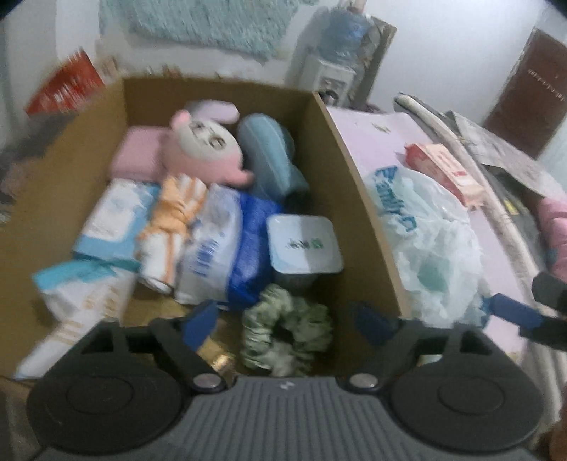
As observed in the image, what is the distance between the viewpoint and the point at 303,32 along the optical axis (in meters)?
1.375

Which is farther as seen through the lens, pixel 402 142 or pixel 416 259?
pixel 402 142

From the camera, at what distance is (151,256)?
219mm

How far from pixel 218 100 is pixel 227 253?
0.238 metres

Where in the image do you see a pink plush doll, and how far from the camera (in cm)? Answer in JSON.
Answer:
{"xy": [205, 149], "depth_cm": 26.8}

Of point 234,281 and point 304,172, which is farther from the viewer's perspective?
point 304,172

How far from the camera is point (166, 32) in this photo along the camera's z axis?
3.660 ft

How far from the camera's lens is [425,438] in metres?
0.039

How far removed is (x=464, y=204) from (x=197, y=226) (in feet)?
1.545

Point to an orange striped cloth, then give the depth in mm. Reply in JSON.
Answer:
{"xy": [174, 220], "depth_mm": 244}

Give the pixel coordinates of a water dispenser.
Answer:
[337,57]

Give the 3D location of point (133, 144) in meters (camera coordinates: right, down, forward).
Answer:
(-0.206, -0.136, 0.299)

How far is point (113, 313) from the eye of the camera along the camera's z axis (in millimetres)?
174

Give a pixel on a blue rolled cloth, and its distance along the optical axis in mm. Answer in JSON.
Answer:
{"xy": [269, 156], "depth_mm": 292}

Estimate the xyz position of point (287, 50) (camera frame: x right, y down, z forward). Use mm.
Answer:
(14, -1341, 1477)

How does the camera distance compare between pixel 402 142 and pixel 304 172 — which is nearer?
pixel 304 172

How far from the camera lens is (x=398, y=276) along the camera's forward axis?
0.559ft

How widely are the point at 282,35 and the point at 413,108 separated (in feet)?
4.079

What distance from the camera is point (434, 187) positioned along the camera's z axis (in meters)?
0.275

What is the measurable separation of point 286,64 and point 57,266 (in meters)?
1.942

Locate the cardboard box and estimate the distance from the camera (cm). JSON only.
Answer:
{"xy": [350, 184], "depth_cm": 22.6}

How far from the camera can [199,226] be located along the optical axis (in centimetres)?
25.5

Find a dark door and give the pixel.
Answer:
[524, 95]
